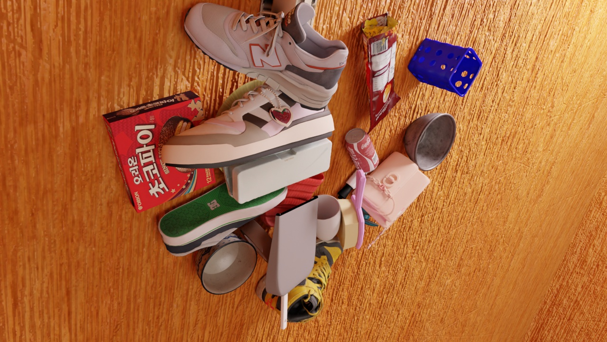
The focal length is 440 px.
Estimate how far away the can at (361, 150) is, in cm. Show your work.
Edges: (350, 129), (371, 171)
Physical size parallel to the image plane ≈ 10.0 cm
Size in the image = sqrt((371 - 350)^2 + (171 - 129)^2) = 47 px
Distance from the camera = focal length * physical size / size in the image = 440 * 10.0 / 47 = 93.6 cm
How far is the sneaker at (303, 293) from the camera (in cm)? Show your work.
Edges: (259, 297), (342, 247)
Physical size parallel to the image plane ≈ 21.5 cm
Size in the image = sqrt((342 - 259)^2 + (297 - 247)^2) = 97 px
Distance from the camera = focal length * physical size / size in the image = 440 * 21.5 / 97 = 97.5 cm
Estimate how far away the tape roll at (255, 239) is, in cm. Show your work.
Edges: (240, 227), (268, 260)
Physical size parallel to the image plane ≈ 8.3 cm
Size in the image = sqrt((268 - 240)^2 + (260 - 227)^2) = 43 px
Distance from the camera = focal length * physical size / size in the image = 440 * 8.3 / 43 = 84.9 cm
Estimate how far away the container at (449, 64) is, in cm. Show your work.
Edges: (414, 53), (477, 76)
Physical size parallel to the image plane ≈ 14.2 cm
Size in the image = sqrt((477 - 414)^2 + (76 - 53)^2) = 67 px
Distance from the camera = focal length * physical size / size in the image = 440 * 14.2 / 67 = 93.3 cm
